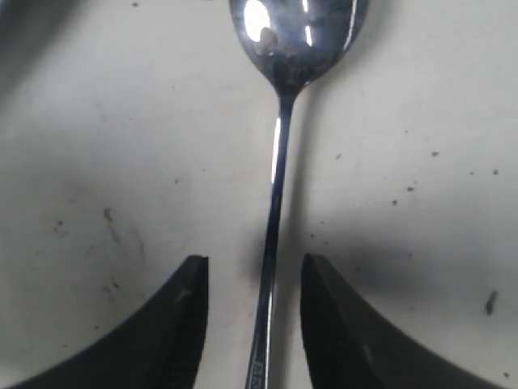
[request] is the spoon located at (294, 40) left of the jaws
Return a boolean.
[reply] false
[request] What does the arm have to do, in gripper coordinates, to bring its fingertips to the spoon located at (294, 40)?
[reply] 10 mm right; 69 mm up; 11 mm forward
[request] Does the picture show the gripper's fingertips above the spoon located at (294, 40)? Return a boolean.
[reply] false
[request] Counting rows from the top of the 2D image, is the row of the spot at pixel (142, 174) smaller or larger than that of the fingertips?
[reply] smaller
